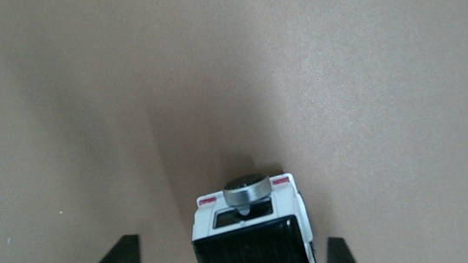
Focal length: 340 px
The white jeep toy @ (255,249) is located 3.4 centimeters from the end effector's fingertips.
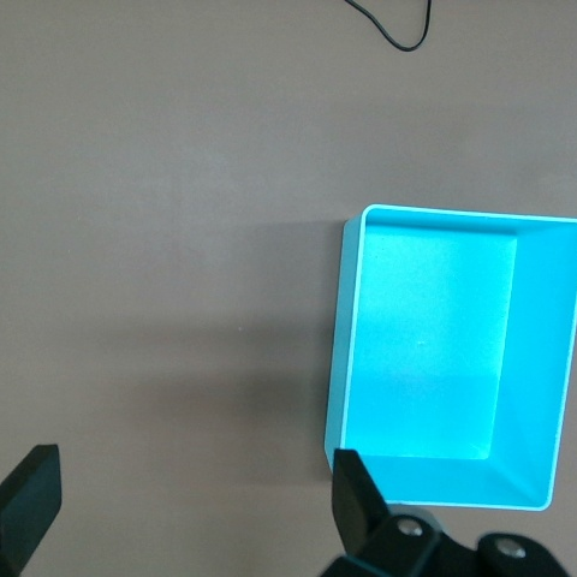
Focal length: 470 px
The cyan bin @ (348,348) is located 36.3 centimeters from the end effector's fingertips.
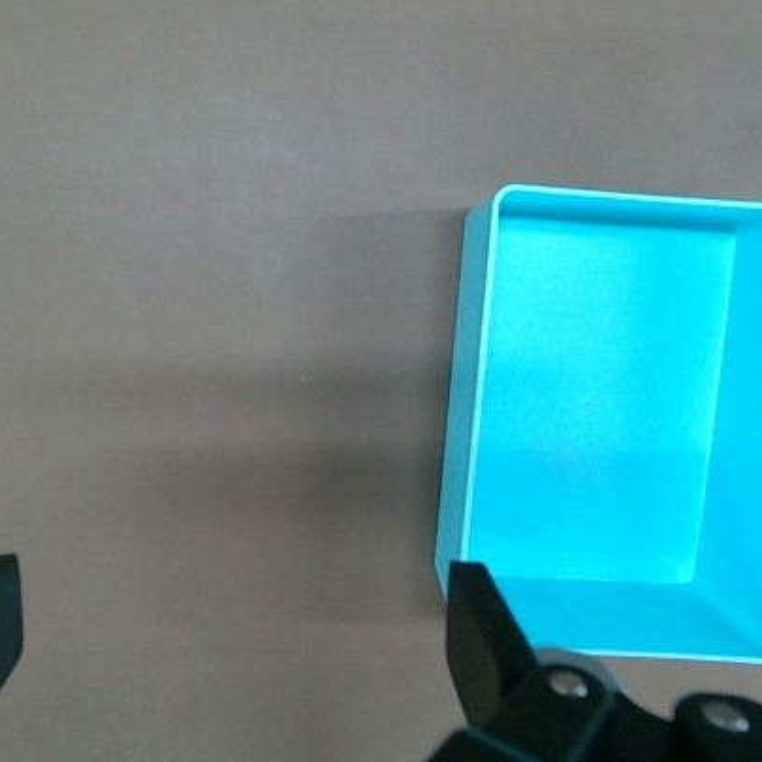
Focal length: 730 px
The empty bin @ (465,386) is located 39.2 centimeters from the end effector's fingertips.
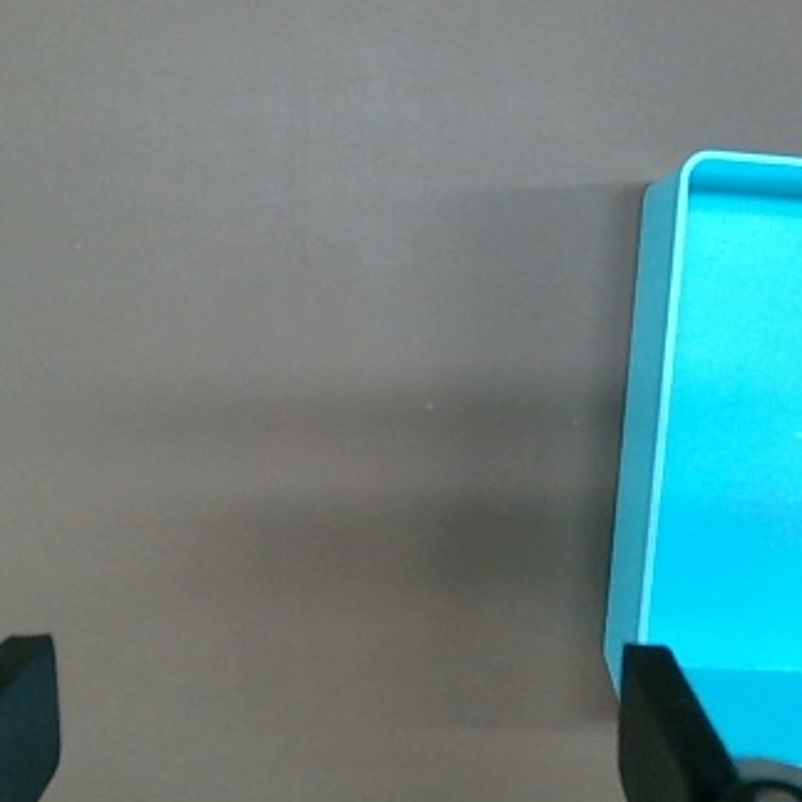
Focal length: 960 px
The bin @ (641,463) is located 38.4 centimeters from the end effector's fingertips.
